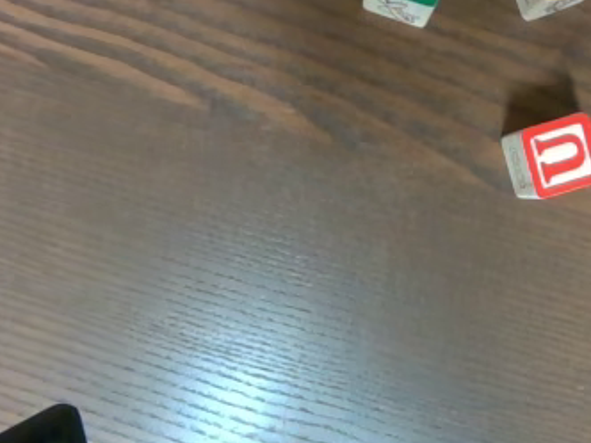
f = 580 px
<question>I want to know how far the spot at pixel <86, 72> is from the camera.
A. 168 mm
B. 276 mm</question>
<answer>B</answer>
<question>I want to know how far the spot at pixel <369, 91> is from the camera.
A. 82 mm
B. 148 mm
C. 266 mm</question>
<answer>C</answer>
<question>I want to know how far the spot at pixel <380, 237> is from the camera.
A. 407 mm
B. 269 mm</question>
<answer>B</answer>
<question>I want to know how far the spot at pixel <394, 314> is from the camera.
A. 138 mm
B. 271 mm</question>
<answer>B</answer>
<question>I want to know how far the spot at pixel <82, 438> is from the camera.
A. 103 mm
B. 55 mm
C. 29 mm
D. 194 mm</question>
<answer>A</answer>
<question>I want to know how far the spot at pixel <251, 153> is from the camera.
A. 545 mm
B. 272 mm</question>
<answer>B</answer>
